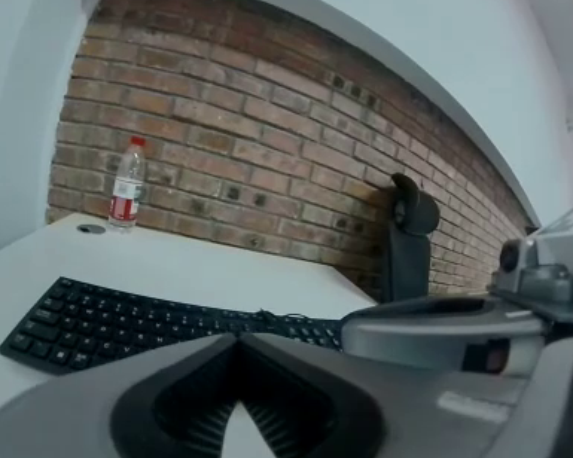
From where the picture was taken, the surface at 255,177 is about 59.8 centimeters away.
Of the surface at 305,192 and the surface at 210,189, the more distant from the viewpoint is the surface at 305,192.
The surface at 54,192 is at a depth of 38.7 centimeters.
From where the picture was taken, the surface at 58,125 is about 35.5 centimeters away.
